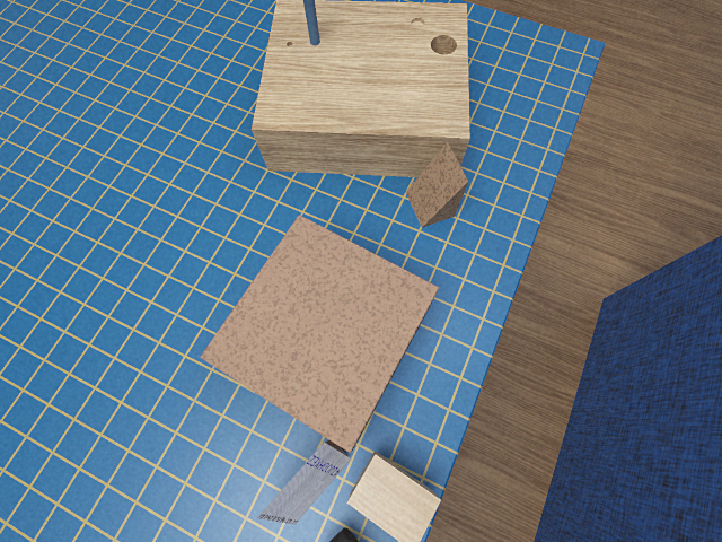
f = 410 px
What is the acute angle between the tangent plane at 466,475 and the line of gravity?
About 90 degrees.
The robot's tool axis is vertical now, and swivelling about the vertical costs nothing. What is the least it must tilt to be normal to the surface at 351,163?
About 90 degrees.
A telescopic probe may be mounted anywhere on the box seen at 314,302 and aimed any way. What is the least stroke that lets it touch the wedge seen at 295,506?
About 0.4 centimeters.
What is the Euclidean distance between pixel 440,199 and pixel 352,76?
About 16.0 centimeters.
